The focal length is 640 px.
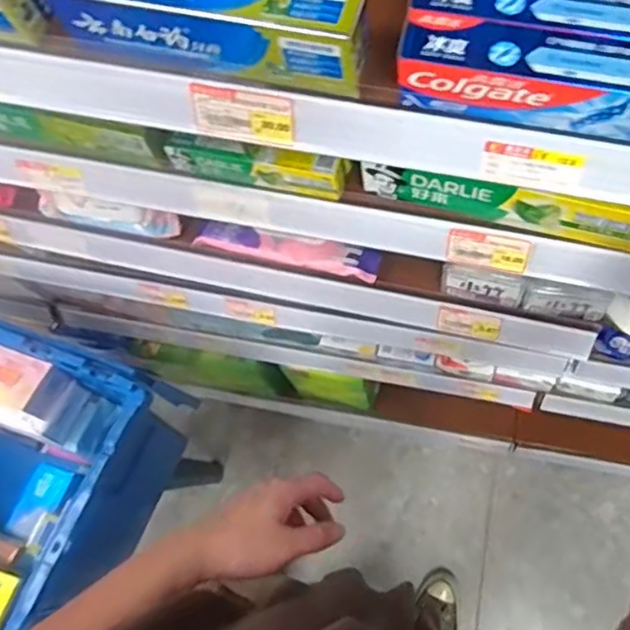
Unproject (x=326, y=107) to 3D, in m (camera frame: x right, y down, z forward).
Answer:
(0.008, -0.136, 0.411)

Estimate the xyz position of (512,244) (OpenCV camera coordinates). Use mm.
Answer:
(169, -60, 524)

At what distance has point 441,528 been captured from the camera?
62.87 inches

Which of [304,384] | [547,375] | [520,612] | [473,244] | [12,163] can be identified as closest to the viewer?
[473,244]

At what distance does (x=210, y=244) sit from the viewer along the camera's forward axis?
0.752 m

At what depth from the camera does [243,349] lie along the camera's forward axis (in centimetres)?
133.6

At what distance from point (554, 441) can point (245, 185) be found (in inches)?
46.07

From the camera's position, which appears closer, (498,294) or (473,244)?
(473,244)

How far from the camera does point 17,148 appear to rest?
615mm

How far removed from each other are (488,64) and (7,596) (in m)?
0.925

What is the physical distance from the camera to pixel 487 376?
3.629ft

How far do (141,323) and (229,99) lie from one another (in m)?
0.972

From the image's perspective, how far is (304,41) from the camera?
36.7 cm

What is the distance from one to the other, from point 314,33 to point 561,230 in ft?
0.864

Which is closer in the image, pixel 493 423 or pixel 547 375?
pixel 547 375

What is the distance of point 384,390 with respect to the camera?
152.6cm

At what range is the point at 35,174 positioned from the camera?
2.093 feet

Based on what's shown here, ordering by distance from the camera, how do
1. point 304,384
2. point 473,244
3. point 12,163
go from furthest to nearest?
point 304,384 → point 12,163 → point 473,244

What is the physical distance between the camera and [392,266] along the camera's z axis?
689 mm

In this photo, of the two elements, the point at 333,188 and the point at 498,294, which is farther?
the point at 498,294

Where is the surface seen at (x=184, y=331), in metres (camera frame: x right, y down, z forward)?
(-0.242, 0.026, 1.310)

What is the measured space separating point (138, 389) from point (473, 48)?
2.308ft

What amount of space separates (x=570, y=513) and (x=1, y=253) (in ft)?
4.295
